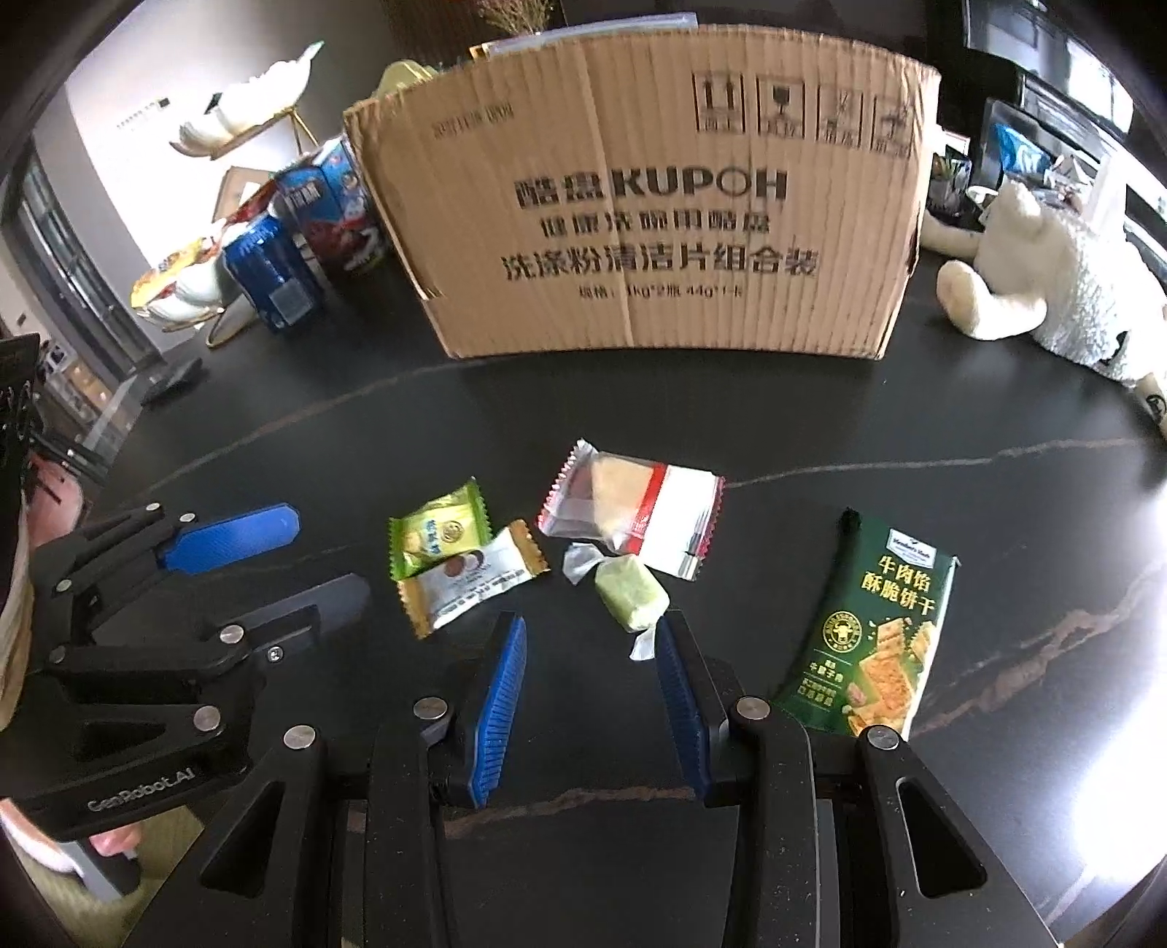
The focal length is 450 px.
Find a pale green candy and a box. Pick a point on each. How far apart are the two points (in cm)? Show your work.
Pale green candy: at (629, 591), depth ~ 14.7 cm
Box: at (711, 186), depth ~ 13.1 cm
Difference across the image ~ 14.9 cm
Depth difference = 14.7 - 13.1 = 1.6 cm
Distance = sqrt(difference across the image**2 + depth difference**2) = sqrt(14.9**2 + 1.6**2) = 15.0 cm
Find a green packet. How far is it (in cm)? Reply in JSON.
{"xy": [861, 673], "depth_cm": 11.8}
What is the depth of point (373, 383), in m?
0.25
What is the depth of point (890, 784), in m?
0.05
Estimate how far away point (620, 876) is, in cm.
10.7
